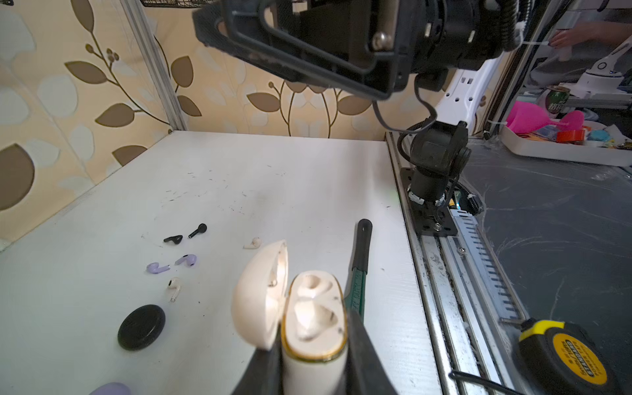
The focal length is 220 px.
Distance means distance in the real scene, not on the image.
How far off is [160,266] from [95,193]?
315 millimetres

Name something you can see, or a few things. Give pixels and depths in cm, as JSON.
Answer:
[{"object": "white charging case", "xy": [316, 318], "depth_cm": 7.2}, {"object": "closed black case", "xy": [141, 327], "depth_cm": 27.0}, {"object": "green pipe wrench", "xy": [357, 273], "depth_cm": 32.5}]

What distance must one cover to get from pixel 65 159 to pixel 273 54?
0.669 metres

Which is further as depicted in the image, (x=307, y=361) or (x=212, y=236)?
(x=212, y=236)

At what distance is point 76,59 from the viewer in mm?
497

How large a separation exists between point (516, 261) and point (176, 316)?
0.509m

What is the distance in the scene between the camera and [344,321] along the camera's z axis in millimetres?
71

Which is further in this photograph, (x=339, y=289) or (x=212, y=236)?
(x=212, y=236)

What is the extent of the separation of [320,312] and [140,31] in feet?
2.880

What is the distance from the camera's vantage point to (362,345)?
0.065 m

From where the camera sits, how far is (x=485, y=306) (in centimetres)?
29.6

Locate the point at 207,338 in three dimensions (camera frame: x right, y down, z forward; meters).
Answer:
(-0.135, 0.165, 0.275)

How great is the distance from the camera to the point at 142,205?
1.524ft

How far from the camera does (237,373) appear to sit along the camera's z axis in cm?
24.9

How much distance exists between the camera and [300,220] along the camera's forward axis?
1.389 feet

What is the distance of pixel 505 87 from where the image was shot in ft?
1.905

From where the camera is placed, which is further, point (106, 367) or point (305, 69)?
point (106, 367)

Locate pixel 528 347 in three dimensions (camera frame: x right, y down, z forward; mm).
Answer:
(232, 153, 239)
